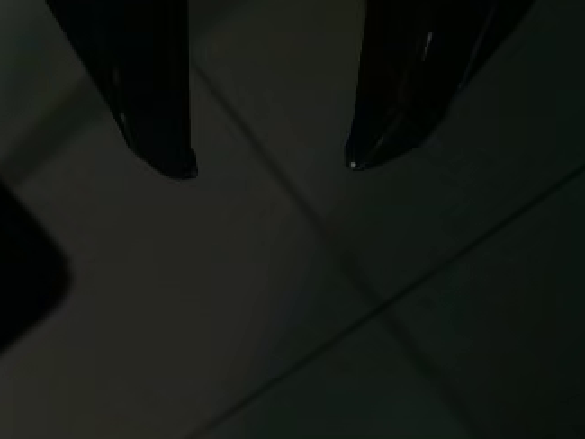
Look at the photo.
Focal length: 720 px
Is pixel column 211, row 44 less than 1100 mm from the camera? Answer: Yes.
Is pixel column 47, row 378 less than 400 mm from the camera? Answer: No.
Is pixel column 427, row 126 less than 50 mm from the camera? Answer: No.
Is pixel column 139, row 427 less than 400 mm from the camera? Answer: No.
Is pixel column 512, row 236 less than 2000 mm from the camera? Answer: Yes.
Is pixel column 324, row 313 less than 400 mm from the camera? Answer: No.
